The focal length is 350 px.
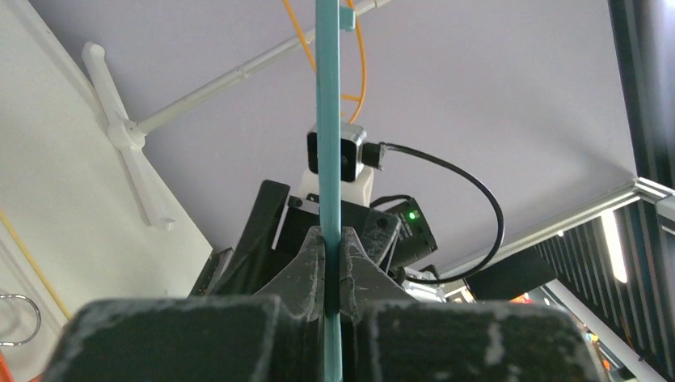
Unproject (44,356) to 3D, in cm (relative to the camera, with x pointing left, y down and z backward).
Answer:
(29.7, 16.7, -34.9)

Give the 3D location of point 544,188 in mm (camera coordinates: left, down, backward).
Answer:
(-493, -5, -822)

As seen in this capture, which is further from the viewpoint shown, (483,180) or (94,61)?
(483,180)

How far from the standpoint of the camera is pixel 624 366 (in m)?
3.73

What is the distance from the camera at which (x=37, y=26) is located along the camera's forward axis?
0.55 meters

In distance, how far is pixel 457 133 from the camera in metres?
0.75

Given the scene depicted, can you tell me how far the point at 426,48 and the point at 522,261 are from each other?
633 millimetres

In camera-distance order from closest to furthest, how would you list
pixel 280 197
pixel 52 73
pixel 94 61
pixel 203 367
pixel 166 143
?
1. pixel 203 367
2. pixel 280 197
3. pixel 52 73
4. pixel 94 61
5. pixel 166 143

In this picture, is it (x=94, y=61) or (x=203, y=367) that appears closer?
(x=203, y=367)

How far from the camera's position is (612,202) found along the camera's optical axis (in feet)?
2.69

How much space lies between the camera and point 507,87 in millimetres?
724

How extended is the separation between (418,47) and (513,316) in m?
0.72

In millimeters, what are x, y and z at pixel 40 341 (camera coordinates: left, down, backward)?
(303, 153, -352)

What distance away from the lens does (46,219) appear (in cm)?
41.7

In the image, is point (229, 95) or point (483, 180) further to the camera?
point (483, 180)

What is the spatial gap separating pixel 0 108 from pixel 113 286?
0.26 meters

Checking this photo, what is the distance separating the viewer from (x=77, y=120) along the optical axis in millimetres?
539

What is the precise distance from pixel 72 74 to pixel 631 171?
118.4cm

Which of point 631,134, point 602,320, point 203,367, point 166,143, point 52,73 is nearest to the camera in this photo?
point 203,367

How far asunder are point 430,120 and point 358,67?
190 millimetres

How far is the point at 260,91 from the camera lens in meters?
0.69

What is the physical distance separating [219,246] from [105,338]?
0.82 m

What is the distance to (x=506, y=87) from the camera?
2.376 feet
